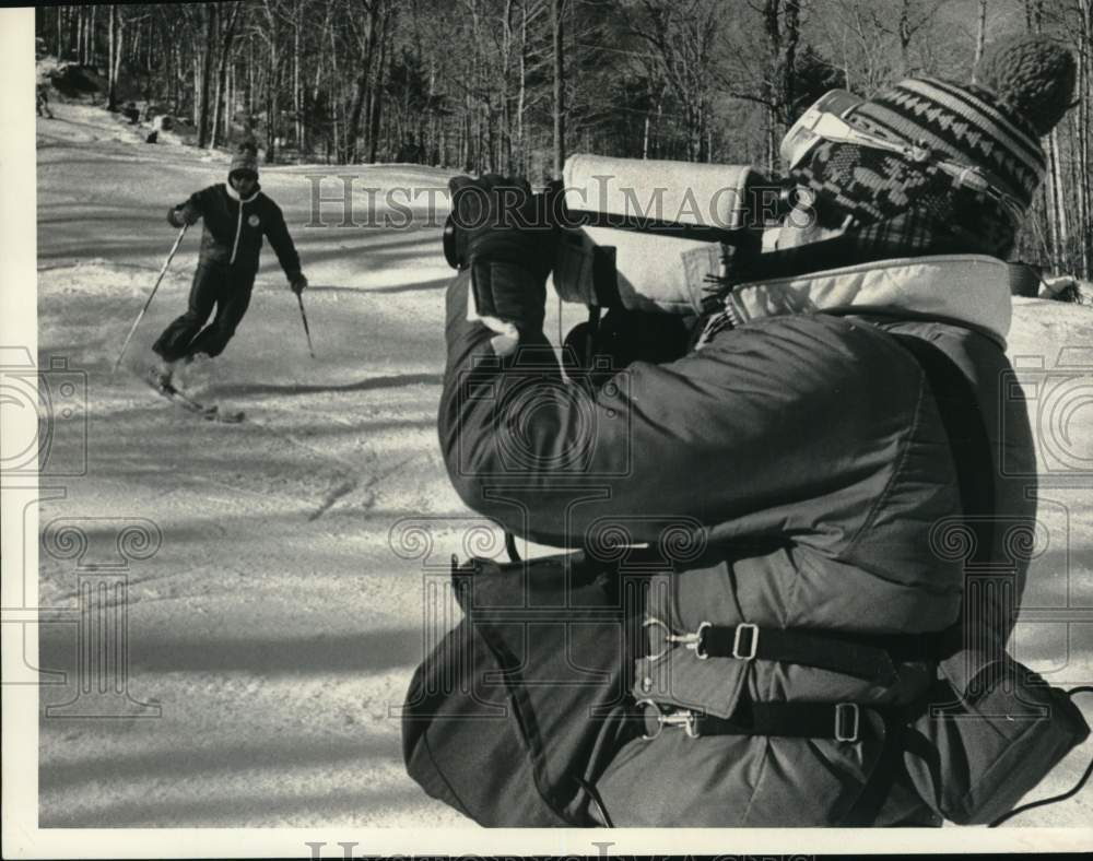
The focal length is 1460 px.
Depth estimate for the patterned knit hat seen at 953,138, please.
158.4 centimeters.
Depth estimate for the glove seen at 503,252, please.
160.3 centimeters.
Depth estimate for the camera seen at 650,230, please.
176.5 centimeters.
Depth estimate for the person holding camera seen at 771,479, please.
148.4 centimeters.
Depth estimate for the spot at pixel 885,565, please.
149.8 centimeters.
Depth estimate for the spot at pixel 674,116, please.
205.2 centimeters.
